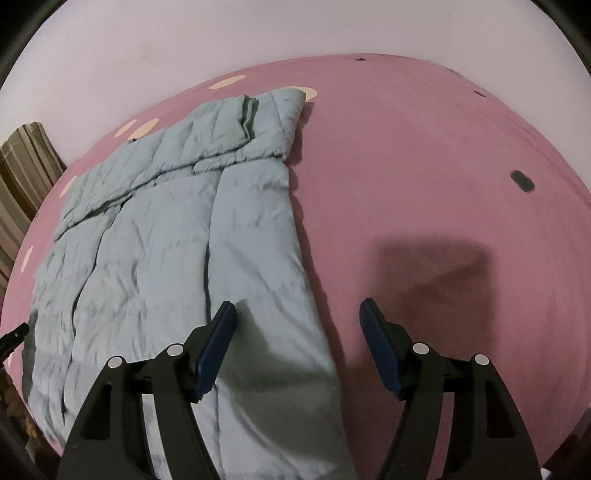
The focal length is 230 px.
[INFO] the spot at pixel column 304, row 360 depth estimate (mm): 100
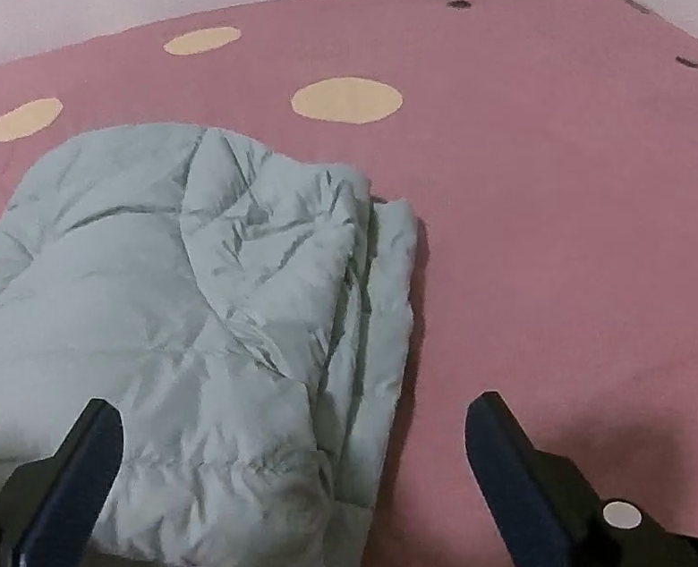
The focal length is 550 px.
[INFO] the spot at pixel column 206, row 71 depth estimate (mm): 623
